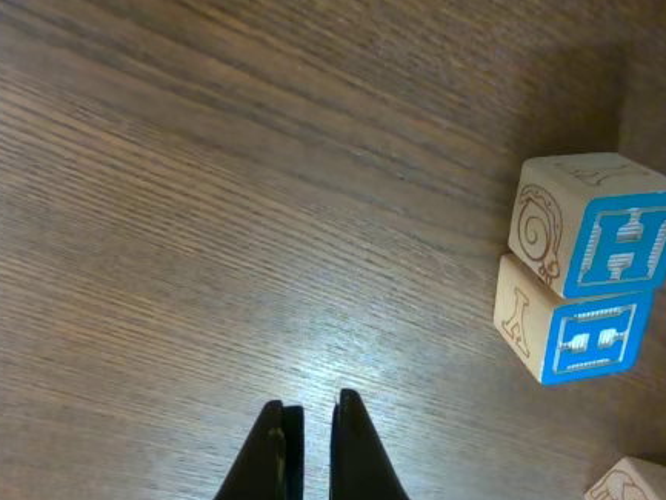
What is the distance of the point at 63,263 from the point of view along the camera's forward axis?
13.9 centimetres

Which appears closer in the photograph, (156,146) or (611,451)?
(156,146)

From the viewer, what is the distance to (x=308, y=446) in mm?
193

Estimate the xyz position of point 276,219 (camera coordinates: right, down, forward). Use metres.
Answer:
(-0.017, -0.009, 0.145)

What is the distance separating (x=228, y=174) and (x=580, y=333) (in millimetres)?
109

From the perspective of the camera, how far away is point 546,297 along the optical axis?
5.70 inches

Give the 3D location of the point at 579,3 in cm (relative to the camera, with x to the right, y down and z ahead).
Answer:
(6.3, -6.4, 13.3)

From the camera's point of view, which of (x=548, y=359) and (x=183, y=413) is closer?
(x=548, y=359)

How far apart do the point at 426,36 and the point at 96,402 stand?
0.503 ft

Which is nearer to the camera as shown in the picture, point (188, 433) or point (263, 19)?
point (263, 19)

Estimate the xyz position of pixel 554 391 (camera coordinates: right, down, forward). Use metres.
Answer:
(0.087, 0.056, 0.203)

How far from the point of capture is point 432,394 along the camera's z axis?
0.191 meters

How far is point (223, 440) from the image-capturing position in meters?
0.184

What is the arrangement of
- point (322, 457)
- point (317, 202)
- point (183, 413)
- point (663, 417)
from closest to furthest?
1. point (317, 202)
2. point (183, 413)
3. point (322, 457)
4. point (663, 417)

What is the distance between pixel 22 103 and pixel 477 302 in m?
0.148

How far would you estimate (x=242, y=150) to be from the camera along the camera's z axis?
5.25 inches

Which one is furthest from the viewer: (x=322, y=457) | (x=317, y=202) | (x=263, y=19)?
(x=322, y=457)

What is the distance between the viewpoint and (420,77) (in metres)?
0.133

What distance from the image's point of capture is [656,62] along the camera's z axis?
0.144m

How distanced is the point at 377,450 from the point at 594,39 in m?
0.124

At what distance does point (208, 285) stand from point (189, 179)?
0.113 ft

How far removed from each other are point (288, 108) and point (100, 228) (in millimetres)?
62

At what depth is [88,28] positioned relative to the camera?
0.369 ft
